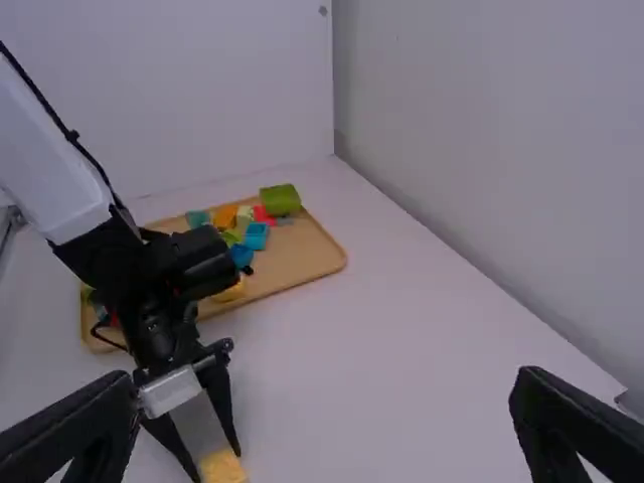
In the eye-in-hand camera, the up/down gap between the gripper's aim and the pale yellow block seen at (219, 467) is 268 mm down.
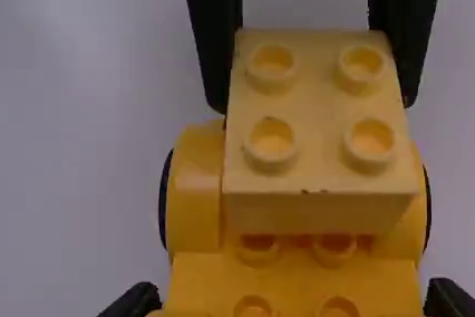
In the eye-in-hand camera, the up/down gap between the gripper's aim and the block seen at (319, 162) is 37 mm up.
